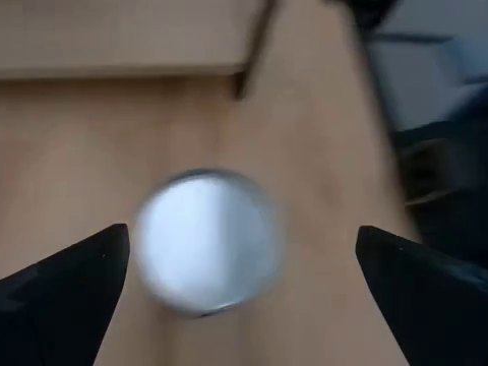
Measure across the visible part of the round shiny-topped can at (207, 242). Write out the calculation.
Actual span ≈ 6.5 cm
Endpoints: (181, 174), (232, 306)
Span in pixels = √((232 − 181)² + (306 − 174)²) = 142 px
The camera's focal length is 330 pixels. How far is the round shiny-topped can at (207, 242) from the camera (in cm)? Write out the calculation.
Depth = focal length × actual span ÷ span in pixels = 330 × 6.5 ÷ 142 = 15.1 cm
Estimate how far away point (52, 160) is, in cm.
25.3
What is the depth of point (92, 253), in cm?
8.1
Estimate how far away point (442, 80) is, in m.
0.332
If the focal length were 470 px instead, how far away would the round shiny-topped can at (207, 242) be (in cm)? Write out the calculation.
Depth = focal length × actual span ÷ span in pixels = 470 × 6.5 ÷ 142 = 21.5 cm
